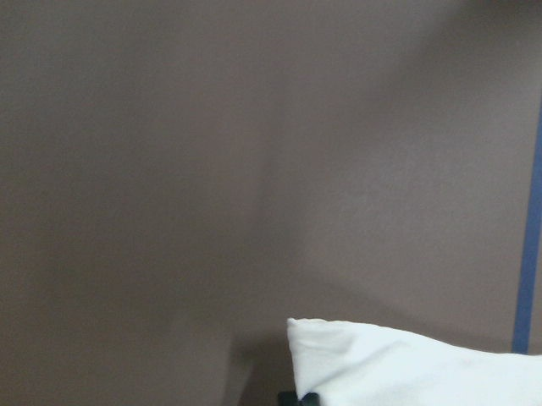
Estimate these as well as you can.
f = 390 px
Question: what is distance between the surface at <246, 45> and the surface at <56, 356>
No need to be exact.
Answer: About 7 in apart.

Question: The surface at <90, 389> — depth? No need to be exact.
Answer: Somewhere near 7 in.

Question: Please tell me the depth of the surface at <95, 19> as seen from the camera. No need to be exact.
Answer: That's 8 in.

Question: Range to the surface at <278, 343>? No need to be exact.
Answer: It's 7 in away.

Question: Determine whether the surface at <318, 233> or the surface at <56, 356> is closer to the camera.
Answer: The surface at <56, 356> sits closer.

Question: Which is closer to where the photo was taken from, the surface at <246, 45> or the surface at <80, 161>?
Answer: That would be the surface at <80, 161>.

